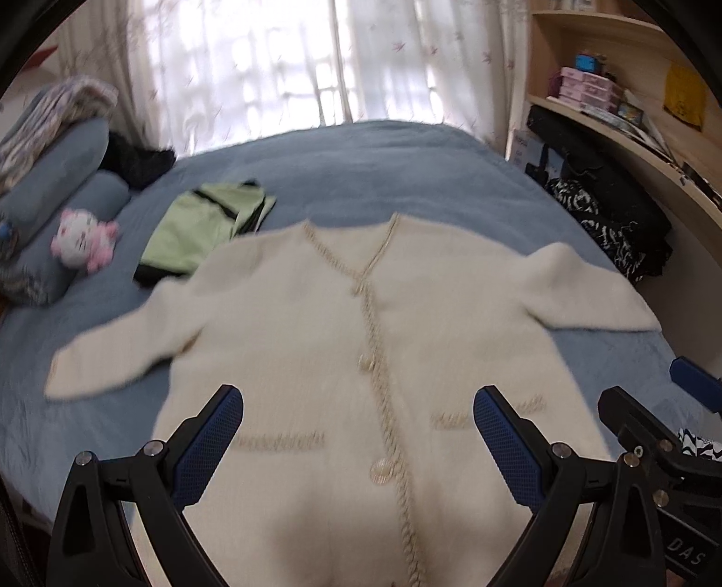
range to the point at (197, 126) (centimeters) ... 105.8
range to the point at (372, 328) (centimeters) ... 37.5
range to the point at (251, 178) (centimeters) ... 77.0
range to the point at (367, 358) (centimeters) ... 33.9
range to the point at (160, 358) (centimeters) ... 35.1
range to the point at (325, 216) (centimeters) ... 59.8
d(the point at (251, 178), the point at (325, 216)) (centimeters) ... 35.2
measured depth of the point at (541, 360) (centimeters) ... 32.3
